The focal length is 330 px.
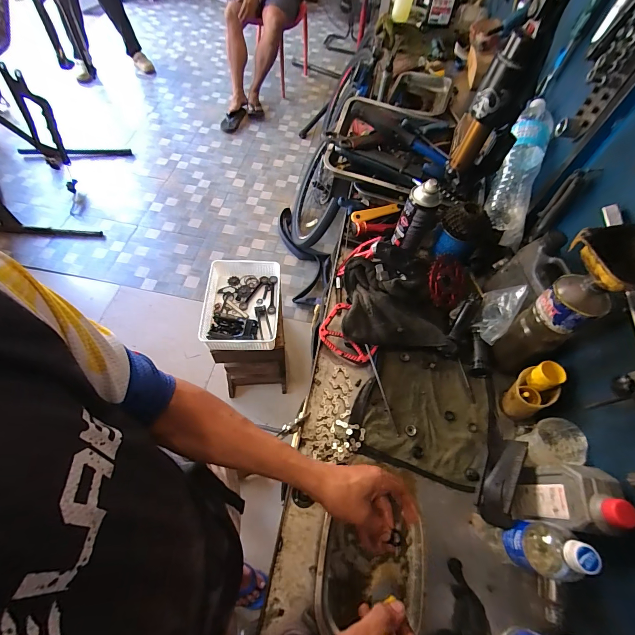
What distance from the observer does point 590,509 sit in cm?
40.2

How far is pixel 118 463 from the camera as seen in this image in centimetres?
26.3

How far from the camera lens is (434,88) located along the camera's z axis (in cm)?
112.1

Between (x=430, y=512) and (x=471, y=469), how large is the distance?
0.100 meters

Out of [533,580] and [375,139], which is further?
[375,139]

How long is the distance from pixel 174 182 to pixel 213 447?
6.801 feet

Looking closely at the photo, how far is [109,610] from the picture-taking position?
0.753ft

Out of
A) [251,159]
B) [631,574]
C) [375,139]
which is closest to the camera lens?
[631,574]

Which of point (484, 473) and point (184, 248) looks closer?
point (484, 473)

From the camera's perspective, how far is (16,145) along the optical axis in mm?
2006

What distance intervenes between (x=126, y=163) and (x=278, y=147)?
0.993 m

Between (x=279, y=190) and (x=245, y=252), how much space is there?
0.532m

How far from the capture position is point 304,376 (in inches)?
59.23

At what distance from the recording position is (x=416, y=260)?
692mm

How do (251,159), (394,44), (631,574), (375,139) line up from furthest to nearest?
(251,159) > (394,44) > (375,139) > (631,574)

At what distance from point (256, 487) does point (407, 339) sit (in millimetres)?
987

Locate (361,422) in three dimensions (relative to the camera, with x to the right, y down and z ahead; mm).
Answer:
(77, 184, 581)

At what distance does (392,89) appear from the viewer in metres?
1.135

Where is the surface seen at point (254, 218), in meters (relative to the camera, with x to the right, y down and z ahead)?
(-0.377, -0.599, 1.985)

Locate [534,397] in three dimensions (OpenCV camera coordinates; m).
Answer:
(0.367, 0.135, 0.555)

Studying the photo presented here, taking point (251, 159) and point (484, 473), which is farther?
point (251, 159)

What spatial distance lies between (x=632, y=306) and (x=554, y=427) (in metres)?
0.223

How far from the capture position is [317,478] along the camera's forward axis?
418 mm
